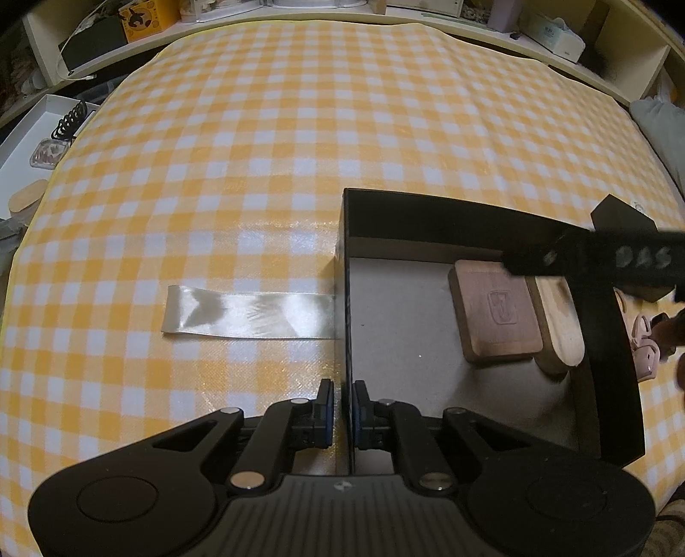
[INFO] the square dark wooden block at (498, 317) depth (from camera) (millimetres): 206
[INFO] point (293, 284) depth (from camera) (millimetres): 216
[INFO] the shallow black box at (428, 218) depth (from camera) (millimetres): 193
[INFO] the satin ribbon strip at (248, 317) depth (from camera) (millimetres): 204
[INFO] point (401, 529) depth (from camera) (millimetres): 44
